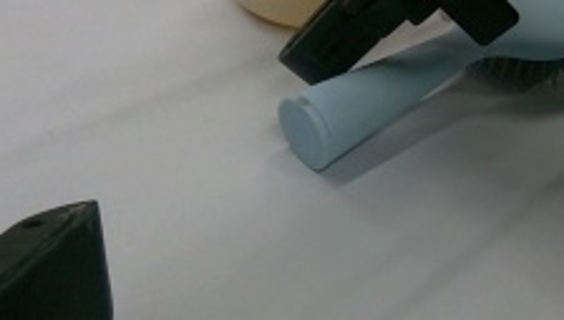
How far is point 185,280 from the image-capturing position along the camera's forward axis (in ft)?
0.591

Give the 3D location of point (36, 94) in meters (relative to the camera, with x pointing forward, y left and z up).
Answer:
(0.261, 0.111, 0.030)

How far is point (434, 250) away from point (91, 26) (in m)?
0.226

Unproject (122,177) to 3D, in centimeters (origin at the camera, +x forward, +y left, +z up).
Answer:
(21.8, 6.1, -0.7)

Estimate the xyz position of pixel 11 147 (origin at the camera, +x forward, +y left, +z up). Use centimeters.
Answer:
(23.1, 10.9, 0.5)

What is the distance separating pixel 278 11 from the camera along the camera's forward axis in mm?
301

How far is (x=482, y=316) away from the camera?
0.168 m

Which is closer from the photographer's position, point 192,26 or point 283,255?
point 283,255

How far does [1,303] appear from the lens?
0.069 m

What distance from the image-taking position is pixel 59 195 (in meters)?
0.210

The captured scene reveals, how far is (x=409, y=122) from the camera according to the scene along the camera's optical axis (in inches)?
9.71

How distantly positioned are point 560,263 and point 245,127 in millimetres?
138

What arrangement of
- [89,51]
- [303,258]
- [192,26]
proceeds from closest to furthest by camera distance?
1. [303,258]
2. [89,51]
3. [192,26]

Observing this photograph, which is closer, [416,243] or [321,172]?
[416,243]

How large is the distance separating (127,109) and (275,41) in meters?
0.092

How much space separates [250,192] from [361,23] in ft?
0.251

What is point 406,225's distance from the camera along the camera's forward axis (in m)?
0.198

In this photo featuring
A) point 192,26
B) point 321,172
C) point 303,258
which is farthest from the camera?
point 192,26

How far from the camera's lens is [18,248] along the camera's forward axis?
0.077m

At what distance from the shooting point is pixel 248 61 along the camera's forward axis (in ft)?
0.937

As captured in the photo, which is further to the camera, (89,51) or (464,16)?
(89,51)

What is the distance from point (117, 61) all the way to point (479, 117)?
0.591 feet

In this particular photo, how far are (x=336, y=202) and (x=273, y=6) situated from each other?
0.455 feet
